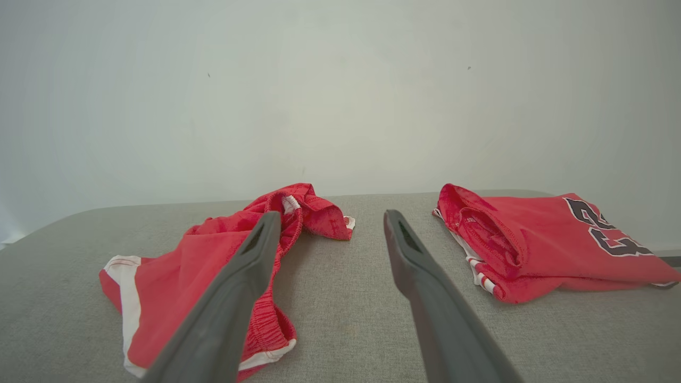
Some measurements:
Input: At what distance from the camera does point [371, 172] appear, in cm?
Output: approximately 64.7 cm
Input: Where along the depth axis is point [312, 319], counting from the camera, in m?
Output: approximately 0.243 m
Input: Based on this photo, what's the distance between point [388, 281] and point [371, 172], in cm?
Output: approximately 41.1 cm
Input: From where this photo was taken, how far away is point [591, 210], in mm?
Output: approximately 319 mm
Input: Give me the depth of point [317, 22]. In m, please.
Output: approximately 0.524 m
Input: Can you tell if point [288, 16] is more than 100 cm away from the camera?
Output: no
